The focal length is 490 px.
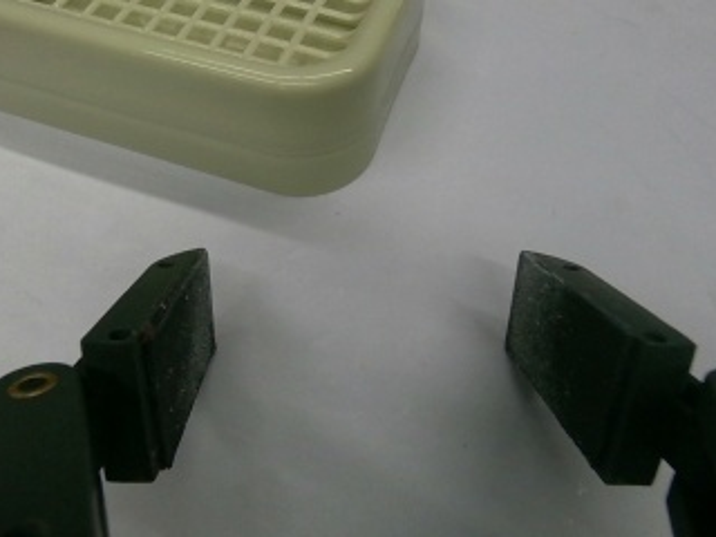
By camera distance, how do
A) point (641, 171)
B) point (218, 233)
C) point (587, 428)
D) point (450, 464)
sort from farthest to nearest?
1. point (641, 171)
2. point (218, 233)
3. point (450, 464)
4. point (587, 428)

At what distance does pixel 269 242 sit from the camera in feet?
0.384

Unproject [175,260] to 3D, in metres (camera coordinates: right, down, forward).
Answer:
(-0.033, -0.001, 0.085)

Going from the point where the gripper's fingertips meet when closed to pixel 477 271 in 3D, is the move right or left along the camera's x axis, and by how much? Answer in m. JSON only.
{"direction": "right", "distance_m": 0.028}

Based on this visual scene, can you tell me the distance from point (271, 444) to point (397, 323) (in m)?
0.037

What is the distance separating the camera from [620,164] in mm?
138

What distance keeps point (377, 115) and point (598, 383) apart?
7.8 cm

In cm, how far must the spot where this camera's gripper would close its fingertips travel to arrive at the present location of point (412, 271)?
1.4

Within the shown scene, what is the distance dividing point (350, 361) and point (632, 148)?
10.2 centimetres

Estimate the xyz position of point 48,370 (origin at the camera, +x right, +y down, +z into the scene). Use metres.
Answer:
(-0.040, 0.013, 0.060)

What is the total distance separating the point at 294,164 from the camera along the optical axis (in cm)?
11.5

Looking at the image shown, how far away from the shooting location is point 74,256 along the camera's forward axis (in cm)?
11.1

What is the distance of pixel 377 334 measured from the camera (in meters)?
0.108

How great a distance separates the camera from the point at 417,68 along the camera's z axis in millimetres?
151

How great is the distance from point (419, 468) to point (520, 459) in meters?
0.020

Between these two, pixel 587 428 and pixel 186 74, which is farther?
pixel 186 74

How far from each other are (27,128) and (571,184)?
0.150 metres

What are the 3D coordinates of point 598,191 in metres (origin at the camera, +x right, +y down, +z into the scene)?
(0.063, -0.020, 0.133)

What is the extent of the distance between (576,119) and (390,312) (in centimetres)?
8.4

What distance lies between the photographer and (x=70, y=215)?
0.116 m

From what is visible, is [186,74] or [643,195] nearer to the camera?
[186,74]

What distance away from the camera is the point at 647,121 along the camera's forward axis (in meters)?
0.147

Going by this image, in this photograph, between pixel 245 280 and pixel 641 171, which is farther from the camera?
pixel 641 171

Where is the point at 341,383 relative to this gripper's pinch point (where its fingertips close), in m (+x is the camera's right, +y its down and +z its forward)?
(-0.004, 0.018, -0.011)

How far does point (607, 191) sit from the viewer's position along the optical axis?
13.3 cm

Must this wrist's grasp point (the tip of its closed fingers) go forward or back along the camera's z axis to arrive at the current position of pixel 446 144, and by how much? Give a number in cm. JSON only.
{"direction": "forward", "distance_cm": 2.4}

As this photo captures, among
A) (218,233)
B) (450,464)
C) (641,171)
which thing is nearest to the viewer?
(450,464)
